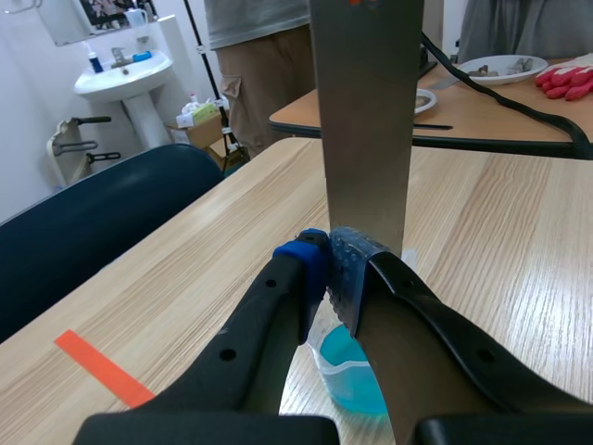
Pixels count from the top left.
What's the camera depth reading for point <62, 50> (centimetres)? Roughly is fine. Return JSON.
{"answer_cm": 202}
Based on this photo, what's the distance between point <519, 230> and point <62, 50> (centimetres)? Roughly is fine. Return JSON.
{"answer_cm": 247}
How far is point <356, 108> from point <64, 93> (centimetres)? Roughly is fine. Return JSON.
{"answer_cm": 247}
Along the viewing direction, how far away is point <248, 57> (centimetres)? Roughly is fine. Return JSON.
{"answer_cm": 100}
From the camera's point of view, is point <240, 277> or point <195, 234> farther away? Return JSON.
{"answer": "point <195, 234>"}
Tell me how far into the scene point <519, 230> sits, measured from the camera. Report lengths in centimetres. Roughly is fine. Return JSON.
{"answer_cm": 41}
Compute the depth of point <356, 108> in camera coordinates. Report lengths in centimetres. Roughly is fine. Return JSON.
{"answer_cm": 12}
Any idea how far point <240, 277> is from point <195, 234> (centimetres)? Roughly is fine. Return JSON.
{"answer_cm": 13}
